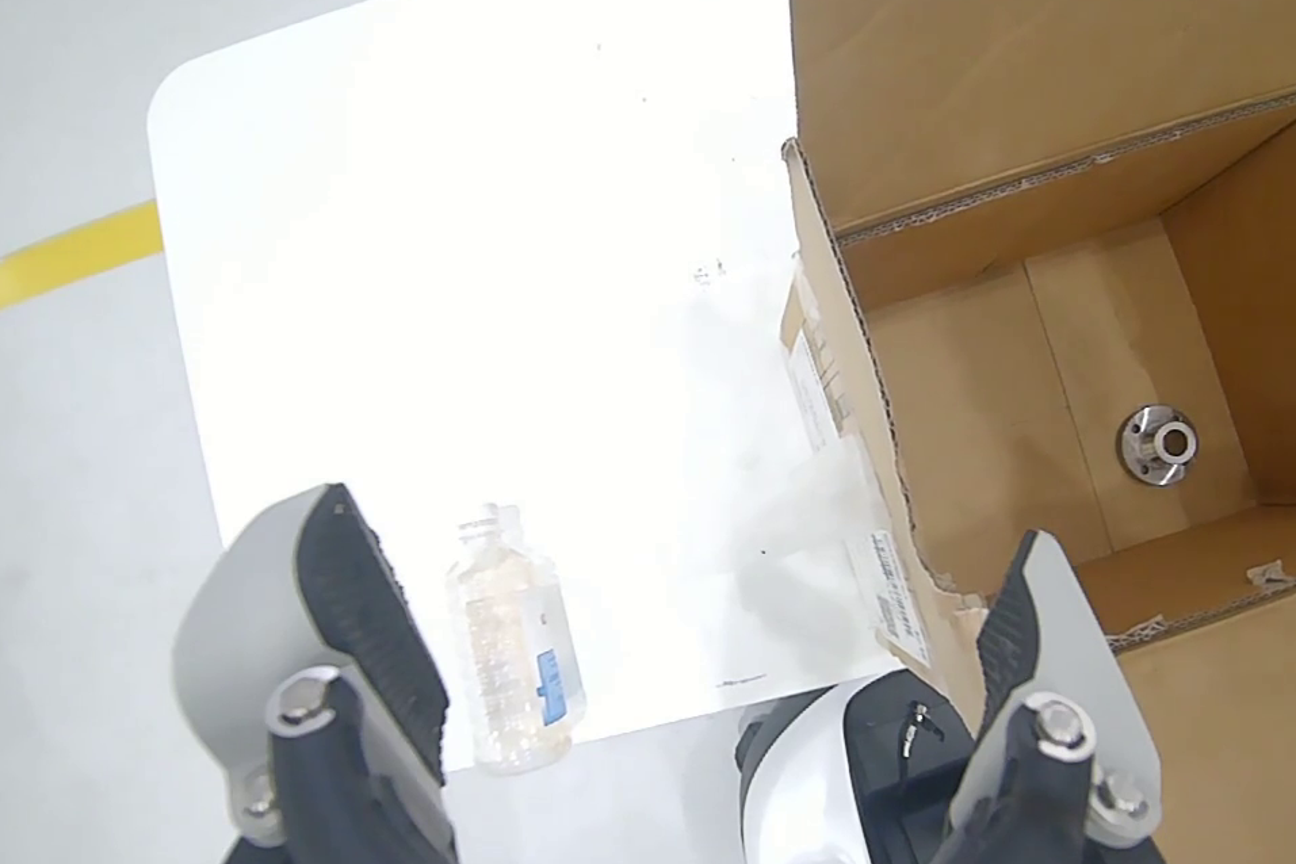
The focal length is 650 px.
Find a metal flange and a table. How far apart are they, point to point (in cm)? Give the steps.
Metal flange: pixel (1161, 443), depth: about 43.7 cm
Table: pixel (463, 192), depth: about 48.2 cm
Gap across the image: about 53.3 cm
Depth gap = 48.2 - 43.7 = 4.5 cm
Distance = sqrt(gap across the image^2 + depth gap^2) = sqrt(53.3^2 + 4.5^2) = 53.5 cm
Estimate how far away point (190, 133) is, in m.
0.489
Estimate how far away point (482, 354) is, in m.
0.482
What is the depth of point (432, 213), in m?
0.483
